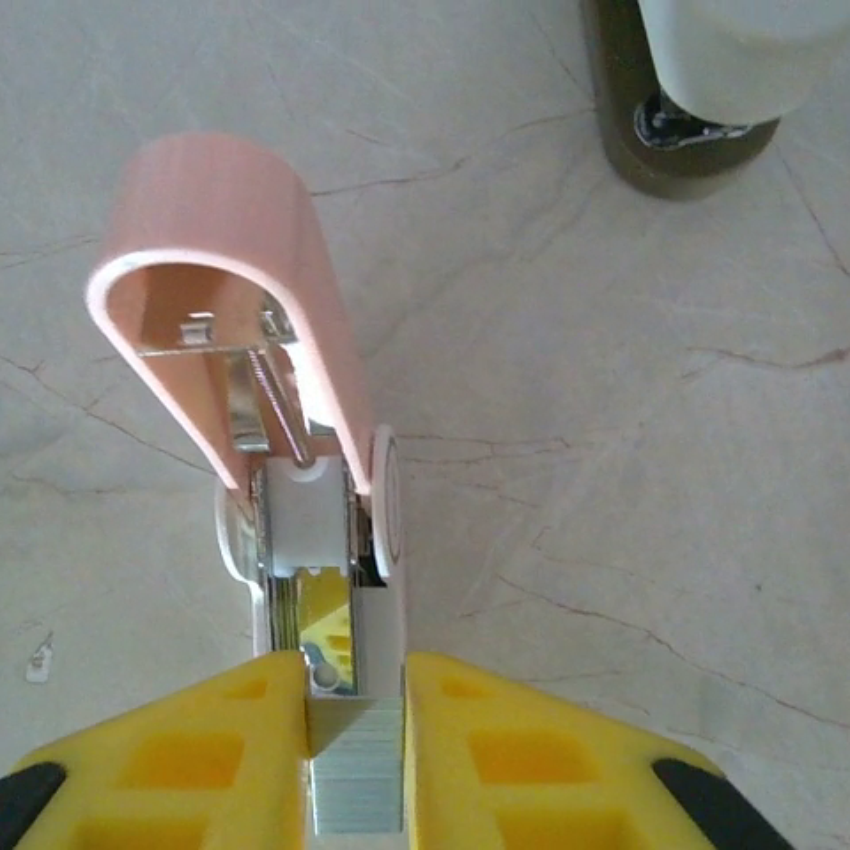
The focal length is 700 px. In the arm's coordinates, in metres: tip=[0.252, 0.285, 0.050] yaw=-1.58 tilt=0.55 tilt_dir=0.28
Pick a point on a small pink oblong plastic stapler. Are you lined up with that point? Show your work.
Small pink oblong plastic stapler: pixel (236, 232)
Going straight down, the gripper lands at: (366, 665)
Offset right in the picture ≈ -0.004 m
Offset up in the picture ≈ 0.051 m
Picture right, in the arm's axes = (cos(yaw), sin(yaw)) = (cos(-1.58), sin(-1.58)) = (-0.009, -1.000)
Picture up, in the arm's axes = (-sin(yaw), cos(yaw)) = (1.000, -0.009)
Move = offset right × picture right + offset up × picture up = -0.004 × (-0.009, -1.000) + 0.051 × (1.000, -0.009) = (0.051, 0.004) m
Target = tip + move = (0.252, 0.285) + (0.051, 0.004) = (0.303, 0.289) m
Length of the move = √(0.051² + 0.004²) = 0.051 m
Lined up (within 0.02 m)? 0.051 ≥ 0.02, so no
